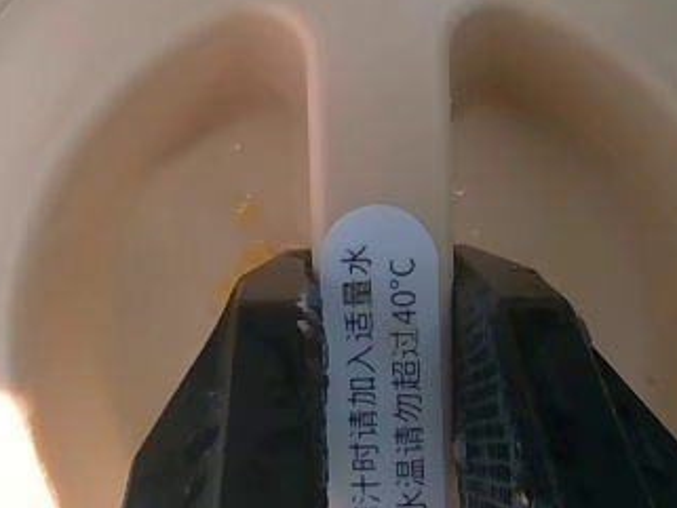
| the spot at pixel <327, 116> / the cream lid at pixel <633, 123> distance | 39mm |
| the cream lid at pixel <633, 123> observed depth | 104mm |
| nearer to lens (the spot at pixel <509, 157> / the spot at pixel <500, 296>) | The spot at pixel <500, 296> |
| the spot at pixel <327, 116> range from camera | 95mm |
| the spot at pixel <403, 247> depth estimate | 92mm |
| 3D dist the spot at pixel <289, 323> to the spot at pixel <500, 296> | 21mm |
